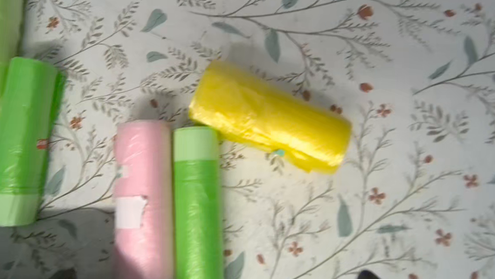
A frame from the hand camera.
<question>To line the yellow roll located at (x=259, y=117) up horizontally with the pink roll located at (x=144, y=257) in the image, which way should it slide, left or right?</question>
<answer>left</answer>
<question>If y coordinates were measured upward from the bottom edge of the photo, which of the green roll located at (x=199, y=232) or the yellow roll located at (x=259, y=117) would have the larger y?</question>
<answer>the yellow roll</answer>
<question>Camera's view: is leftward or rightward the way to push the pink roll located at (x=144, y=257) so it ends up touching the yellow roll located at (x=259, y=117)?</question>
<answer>rightward</answer>
